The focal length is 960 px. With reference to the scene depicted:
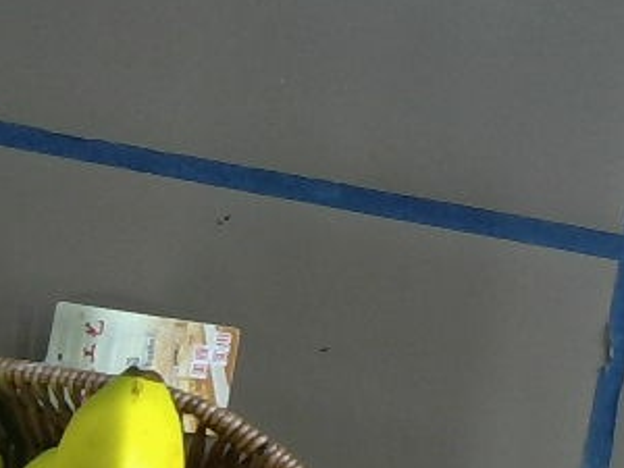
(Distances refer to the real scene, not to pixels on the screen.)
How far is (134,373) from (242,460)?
0.053 metres

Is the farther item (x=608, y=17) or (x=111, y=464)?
(x=608, y=17)

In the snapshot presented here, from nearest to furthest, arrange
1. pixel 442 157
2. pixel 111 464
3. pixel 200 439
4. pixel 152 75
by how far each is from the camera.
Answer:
pixel 111 464
pixel 200 439
pixel 442 157
pixel 152 75

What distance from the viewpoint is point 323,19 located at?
38.7 cm

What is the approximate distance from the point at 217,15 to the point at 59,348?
0.476 ft

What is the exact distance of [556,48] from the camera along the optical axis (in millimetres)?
366

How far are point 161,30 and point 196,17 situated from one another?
0.015 meters

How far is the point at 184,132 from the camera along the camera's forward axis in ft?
1.294

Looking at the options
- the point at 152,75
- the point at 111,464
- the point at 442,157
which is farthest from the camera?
the point at 152,75

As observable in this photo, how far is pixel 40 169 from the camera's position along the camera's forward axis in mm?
405

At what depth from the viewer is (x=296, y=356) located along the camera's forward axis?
0.375m

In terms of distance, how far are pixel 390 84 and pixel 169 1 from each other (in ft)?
0.318

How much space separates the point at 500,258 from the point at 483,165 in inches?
1.45

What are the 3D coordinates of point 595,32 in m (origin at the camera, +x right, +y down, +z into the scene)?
(0.110, -0.078, 0.364)

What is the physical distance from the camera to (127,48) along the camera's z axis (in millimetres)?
403

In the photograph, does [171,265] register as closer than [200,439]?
No

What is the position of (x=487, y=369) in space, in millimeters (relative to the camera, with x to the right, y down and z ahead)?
(67, 51, 360)

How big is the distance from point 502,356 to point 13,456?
0.608 feet

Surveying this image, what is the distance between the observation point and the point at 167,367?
378 millimetres

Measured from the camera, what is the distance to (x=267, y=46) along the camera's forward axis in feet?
1.282

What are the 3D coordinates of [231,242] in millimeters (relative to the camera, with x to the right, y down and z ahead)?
(-31, 3, 385)

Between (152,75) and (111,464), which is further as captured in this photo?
(152,75)

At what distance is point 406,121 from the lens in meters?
0.376
